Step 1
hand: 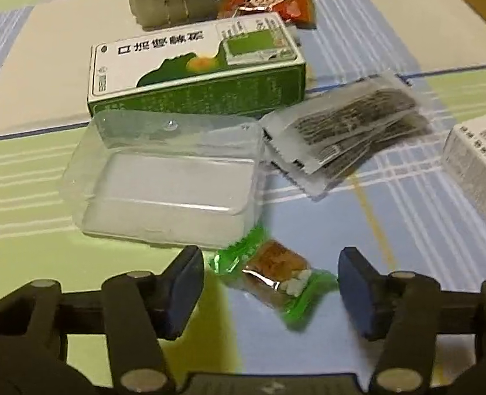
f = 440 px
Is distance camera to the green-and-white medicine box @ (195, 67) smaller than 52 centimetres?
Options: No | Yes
Yes
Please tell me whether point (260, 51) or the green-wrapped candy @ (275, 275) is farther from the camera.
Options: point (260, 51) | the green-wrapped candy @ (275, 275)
point (260, 51)
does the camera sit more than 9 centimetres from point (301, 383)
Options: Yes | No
No
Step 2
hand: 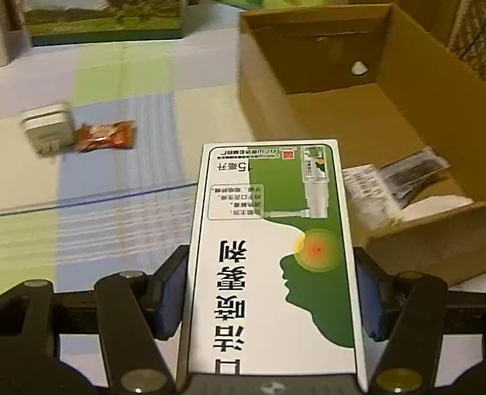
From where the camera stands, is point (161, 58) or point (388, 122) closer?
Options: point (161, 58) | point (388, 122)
point (388, 122)
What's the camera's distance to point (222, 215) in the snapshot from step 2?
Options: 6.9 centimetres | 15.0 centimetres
15.0 centimetres
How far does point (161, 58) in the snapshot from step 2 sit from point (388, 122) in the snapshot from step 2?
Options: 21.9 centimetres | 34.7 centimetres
34.7 centimetres
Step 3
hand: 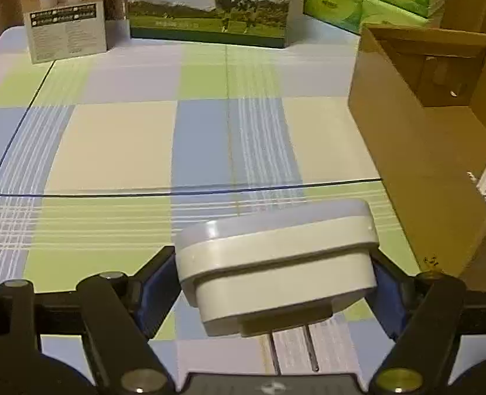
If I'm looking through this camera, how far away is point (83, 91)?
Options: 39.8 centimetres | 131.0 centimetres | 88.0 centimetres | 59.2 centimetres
59.2 centimetres
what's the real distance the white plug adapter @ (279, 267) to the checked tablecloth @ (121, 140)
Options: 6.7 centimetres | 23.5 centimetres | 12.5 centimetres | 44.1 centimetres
44.1 centimetres
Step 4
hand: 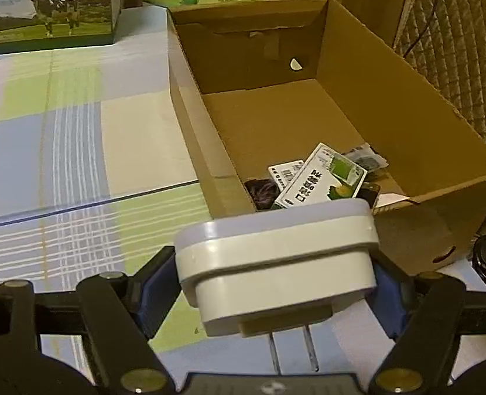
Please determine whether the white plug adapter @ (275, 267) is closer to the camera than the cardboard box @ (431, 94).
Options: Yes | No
Yes
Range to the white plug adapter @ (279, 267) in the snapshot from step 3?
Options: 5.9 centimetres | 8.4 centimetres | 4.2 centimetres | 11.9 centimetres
11.9 centimetres
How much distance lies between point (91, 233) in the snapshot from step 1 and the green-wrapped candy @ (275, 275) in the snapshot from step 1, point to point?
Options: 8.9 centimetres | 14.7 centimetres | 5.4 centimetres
8.9 centimetres
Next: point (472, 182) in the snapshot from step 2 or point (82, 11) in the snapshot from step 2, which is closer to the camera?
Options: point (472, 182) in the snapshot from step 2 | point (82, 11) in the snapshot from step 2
point (472, 182) in the snapshot from step 2
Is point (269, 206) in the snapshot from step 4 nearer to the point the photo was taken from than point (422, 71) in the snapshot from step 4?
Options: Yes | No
Yes
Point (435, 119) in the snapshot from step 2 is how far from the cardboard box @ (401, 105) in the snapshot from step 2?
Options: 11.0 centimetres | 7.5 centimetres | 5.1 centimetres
7.5 centimetres
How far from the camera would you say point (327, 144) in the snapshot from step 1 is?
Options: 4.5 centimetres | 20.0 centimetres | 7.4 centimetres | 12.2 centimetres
20.0 centimetres
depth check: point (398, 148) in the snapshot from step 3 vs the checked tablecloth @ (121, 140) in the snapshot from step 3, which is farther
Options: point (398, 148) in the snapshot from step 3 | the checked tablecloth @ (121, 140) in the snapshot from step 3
the checked tablecloth @ (121, 140) in the snapshot from step 3
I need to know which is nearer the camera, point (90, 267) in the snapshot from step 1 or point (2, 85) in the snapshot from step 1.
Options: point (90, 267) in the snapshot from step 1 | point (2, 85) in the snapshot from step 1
point (90, 267) in the snapshot from step 1
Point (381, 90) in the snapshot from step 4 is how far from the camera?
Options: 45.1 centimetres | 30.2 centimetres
45.1 centimetres
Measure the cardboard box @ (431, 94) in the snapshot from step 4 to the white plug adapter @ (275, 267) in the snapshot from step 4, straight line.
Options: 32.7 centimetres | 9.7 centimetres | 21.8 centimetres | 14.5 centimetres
32.7 centimetres
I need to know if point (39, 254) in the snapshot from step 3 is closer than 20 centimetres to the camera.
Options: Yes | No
No
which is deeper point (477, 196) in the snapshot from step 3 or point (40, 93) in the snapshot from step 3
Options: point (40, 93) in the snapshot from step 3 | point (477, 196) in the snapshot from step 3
point (40, 93) in the snapshot from step 3
